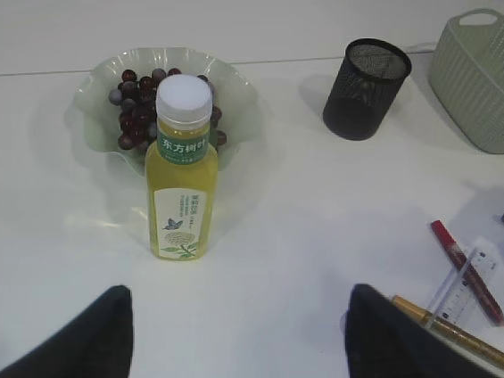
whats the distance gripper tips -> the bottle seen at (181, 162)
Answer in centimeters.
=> 23.7 centimeters
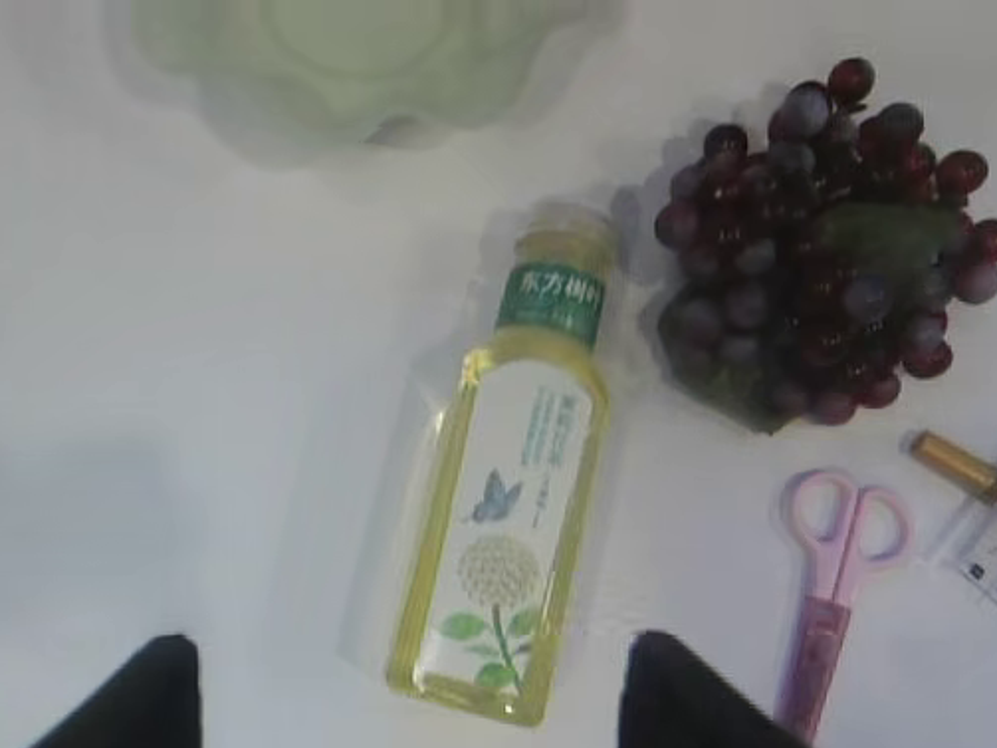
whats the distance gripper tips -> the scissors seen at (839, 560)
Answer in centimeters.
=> 34.5 centimeters
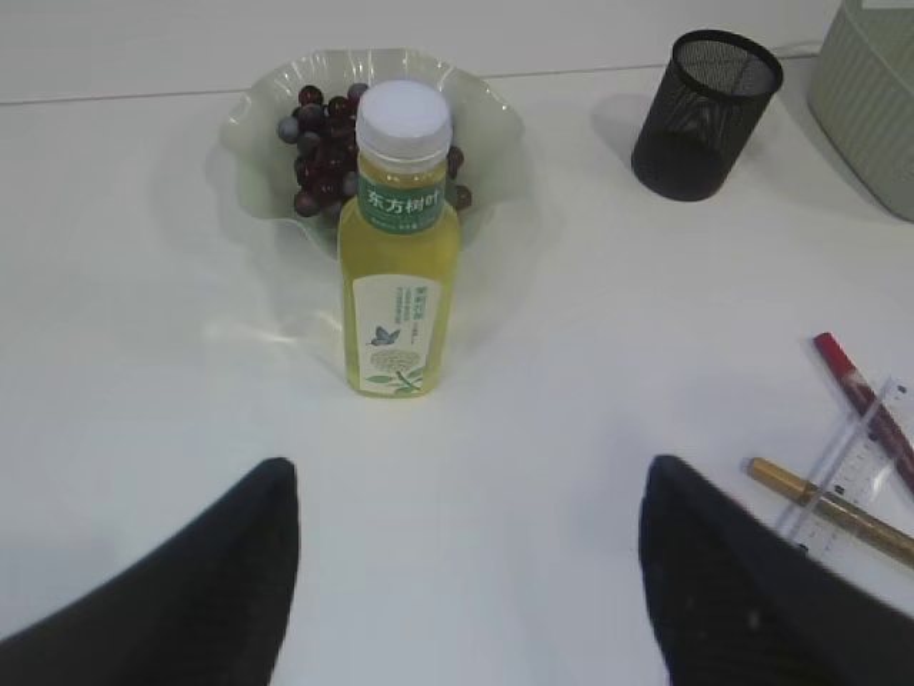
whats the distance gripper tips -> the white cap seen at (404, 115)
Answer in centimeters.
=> 21.0 centimeters
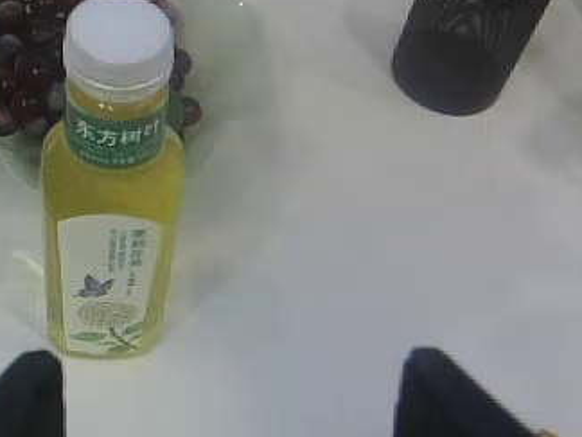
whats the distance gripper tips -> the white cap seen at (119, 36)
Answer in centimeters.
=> 21.9 centimeters
